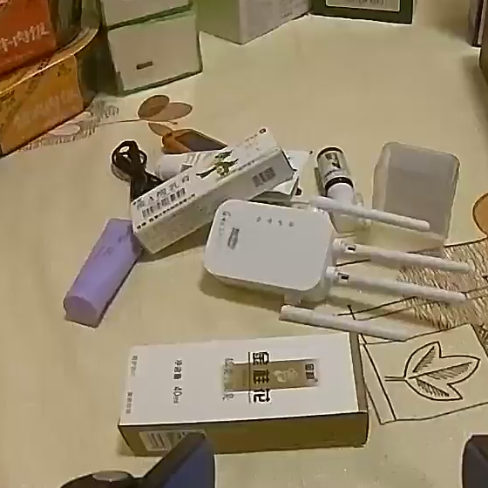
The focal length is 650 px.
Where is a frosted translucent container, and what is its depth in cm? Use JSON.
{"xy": [416, 189], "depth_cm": 45.3}
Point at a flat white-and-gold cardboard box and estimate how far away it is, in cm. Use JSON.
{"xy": [244, 394], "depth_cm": 36.7}
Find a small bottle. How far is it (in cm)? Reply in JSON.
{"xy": [331, 169], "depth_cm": 53.0}
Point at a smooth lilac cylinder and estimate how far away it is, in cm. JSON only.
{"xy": [103, 272], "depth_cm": 45.5}
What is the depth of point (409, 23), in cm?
76.2
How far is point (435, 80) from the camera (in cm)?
66.8
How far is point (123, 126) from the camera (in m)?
0.616
